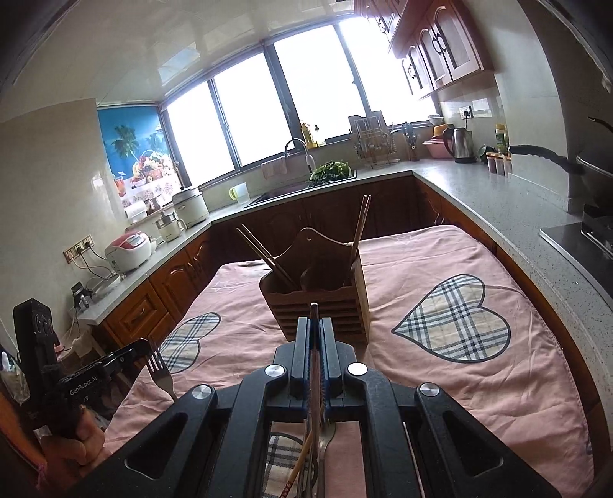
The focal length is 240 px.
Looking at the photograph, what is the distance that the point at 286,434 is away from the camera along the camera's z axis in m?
0.251

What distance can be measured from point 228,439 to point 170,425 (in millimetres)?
21

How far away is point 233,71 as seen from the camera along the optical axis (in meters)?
1.668

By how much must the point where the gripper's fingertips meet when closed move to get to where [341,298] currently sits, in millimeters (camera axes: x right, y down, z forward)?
(40, 13, 197)

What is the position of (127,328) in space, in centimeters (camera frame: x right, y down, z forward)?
(-89.7, 31.9, 85.6)

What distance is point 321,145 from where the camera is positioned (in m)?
1.774

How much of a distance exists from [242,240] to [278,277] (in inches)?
53.95

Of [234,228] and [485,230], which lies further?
[234,228]

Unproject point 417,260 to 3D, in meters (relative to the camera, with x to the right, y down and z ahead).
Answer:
(0.248, -0.005, 0.517)

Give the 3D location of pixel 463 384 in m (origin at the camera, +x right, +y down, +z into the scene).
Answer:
(0.195, 0.156, 0.229)

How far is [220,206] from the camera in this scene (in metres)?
2.194

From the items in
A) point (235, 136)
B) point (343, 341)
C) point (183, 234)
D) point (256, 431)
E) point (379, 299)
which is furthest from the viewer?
point (235, 136)

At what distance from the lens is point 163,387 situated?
18.6cm

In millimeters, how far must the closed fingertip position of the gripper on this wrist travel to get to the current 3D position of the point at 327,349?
37

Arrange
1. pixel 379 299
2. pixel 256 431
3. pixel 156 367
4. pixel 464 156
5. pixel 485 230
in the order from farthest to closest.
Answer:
pixel 464 156 → pixel 485 230 → pixel 379 299 → pixel 156 367 → pixel 256 431

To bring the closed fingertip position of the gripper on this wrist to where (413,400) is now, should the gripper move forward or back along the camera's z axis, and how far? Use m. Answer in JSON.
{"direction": "back", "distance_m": 0.065}

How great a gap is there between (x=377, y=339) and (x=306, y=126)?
6.104 feet

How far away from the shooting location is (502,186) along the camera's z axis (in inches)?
25.24

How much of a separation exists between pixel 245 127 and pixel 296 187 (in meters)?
0.935

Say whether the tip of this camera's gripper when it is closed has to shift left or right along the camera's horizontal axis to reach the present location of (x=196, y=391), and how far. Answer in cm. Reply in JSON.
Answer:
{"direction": "left", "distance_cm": 3.9}

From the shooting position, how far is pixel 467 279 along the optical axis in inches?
15.29

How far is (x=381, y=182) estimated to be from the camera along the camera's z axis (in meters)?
1.299

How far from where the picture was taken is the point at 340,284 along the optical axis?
1.179 ft

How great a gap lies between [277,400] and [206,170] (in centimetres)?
265.5

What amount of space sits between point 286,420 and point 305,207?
1.455 metres

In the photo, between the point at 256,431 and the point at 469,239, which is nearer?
the point at 256,431
